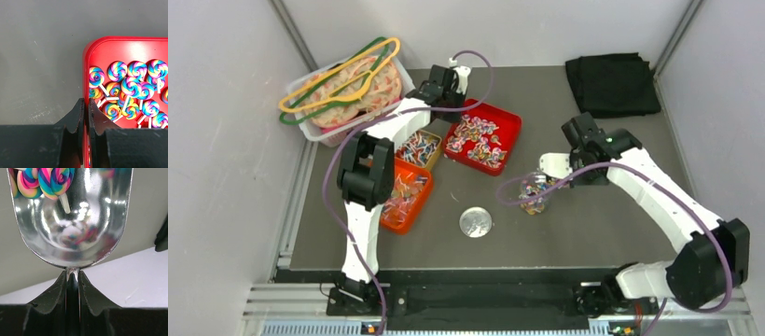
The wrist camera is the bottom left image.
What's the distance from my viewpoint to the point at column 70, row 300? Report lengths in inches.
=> 3.9 inches
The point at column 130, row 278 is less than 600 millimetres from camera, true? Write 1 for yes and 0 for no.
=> 1
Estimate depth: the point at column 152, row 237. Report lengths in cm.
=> 47.0 centimetres
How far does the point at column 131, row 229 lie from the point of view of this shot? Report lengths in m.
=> 0.396 metres
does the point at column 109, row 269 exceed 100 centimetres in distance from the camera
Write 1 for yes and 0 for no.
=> 0
